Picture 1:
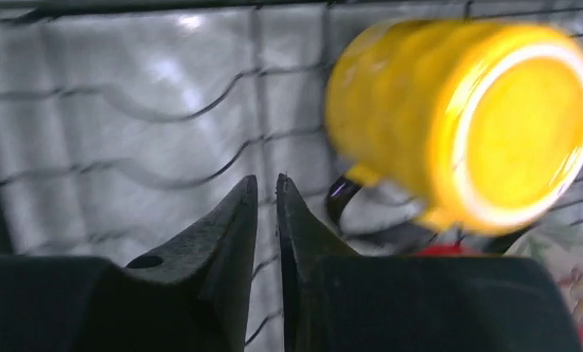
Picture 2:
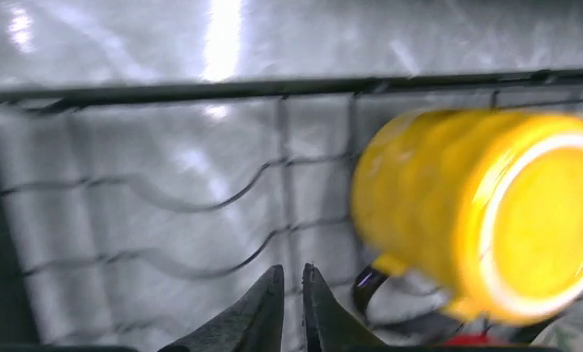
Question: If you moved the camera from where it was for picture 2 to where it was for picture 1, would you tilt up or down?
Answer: down

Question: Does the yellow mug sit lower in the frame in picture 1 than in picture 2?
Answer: no

